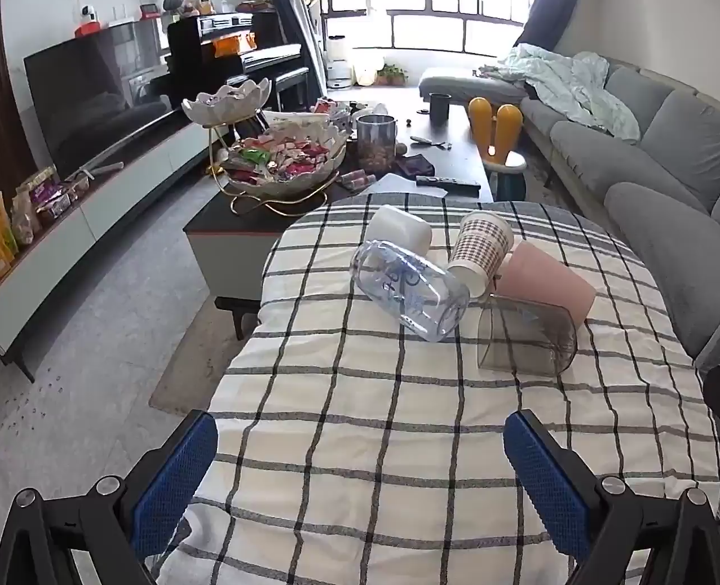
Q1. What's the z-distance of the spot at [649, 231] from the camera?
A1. 72.4 centimeters

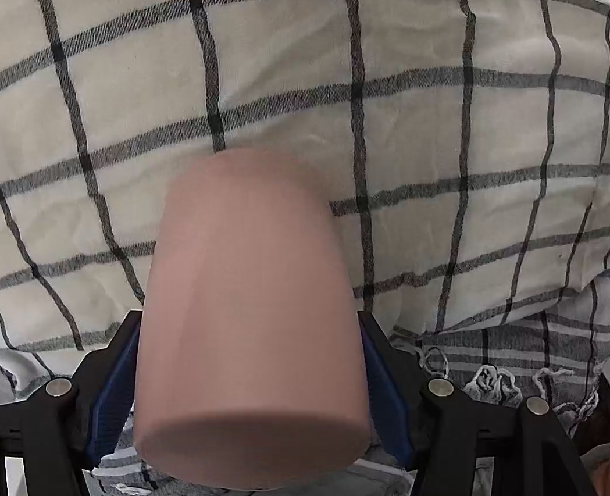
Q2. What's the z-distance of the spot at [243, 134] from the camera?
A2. 13.8 centimeters

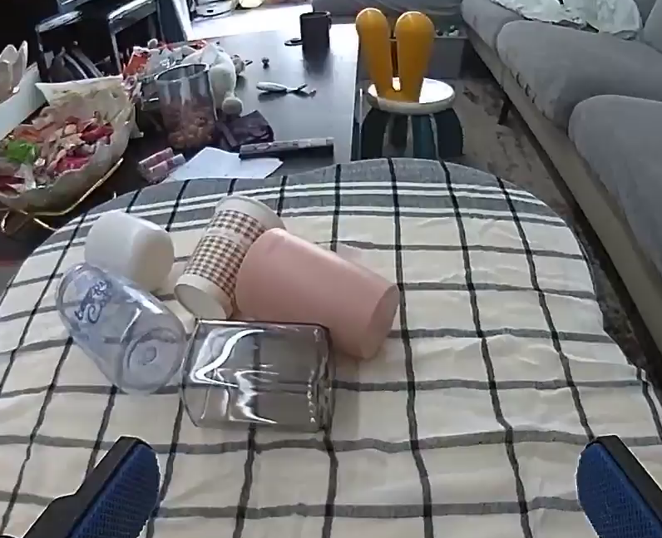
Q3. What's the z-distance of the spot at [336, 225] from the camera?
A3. 51.3 centimeters

